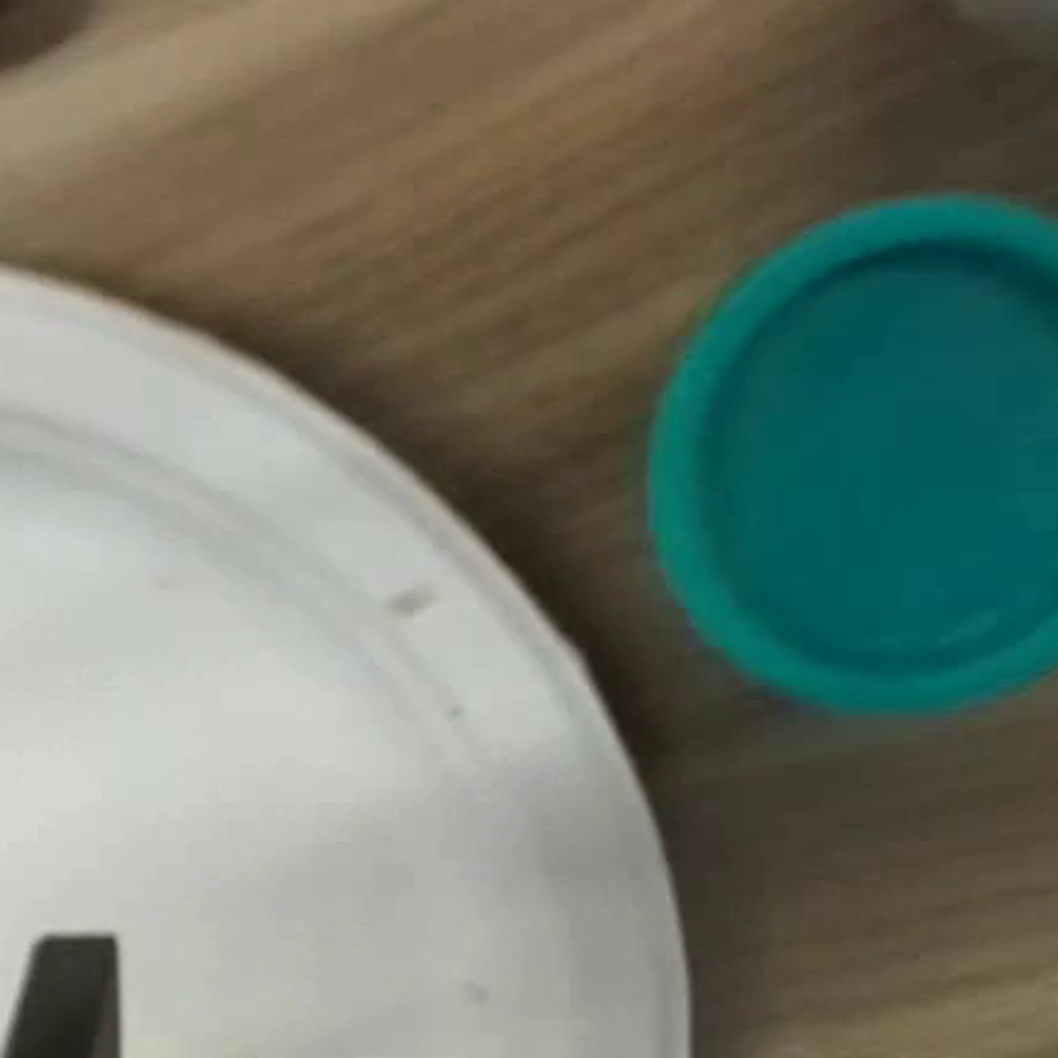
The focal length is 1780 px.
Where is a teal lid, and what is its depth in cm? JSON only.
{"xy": [923, 412], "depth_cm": 17.5}
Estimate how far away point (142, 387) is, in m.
0.22
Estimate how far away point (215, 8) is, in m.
0.22
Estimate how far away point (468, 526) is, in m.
0.24
